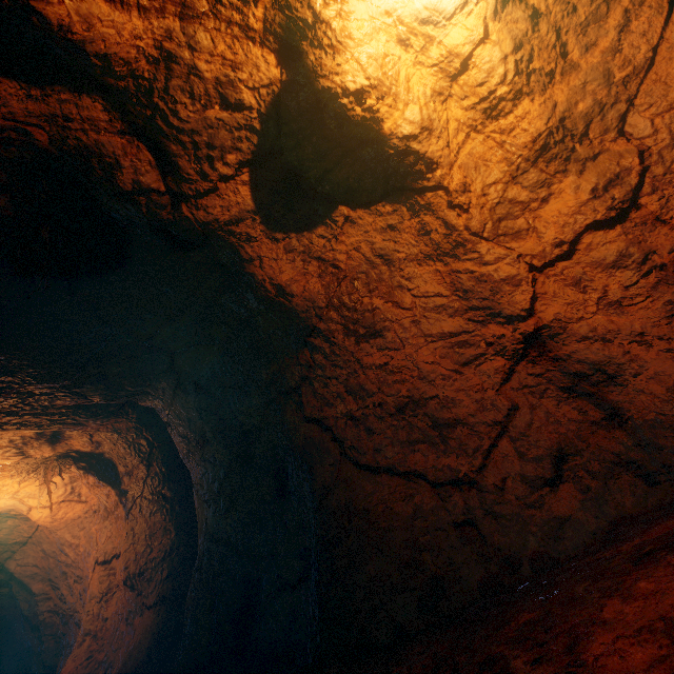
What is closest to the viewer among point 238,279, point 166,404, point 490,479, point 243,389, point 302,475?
point 490,479

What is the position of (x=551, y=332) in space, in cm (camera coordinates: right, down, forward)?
(220, -5, 346)

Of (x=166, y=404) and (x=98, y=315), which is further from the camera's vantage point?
(x=166, y=404)

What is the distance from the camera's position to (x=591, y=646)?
1.47 metres

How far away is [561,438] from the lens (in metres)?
3.31

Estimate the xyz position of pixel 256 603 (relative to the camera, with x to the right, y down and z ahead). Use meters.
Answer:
(-1.11, 3.67, 4.63)

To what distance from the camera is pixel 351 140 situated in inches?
143

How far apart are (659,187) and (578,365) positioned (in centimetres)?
188

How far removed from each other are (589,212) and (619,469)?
246 centimetres

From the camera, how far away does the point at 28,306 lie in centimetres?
457

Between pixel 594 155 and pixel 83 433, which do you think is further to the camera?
pixel 83 433

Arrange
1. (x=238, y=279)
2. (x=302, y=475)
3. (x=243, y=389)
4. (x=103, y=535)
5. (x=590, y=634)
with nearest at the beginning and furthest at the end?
(x=590, y=634), (x=302, y=475), (x=238, y=279), (x=243, y=389), (x=103, y=535)

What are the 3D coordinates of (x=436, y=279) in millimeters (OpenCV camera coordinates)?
(1226, -707, 4152)

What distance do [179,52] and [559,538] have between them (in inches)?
206

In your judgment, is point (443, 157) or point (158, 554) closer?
point (443, 157)

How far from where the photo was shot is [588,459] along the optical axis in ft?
10.4

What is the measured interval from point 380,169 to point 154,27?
92.6 inches

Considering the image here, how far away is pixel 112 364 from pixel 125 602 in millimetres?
4858

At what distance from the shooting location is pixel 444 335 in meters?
4.17

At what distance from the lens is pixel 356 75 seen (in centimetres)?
312

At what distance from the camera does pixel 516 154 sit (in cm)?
350

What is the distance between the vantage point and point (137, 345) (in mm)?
5965

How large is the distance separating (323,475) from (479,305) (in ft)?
9.19
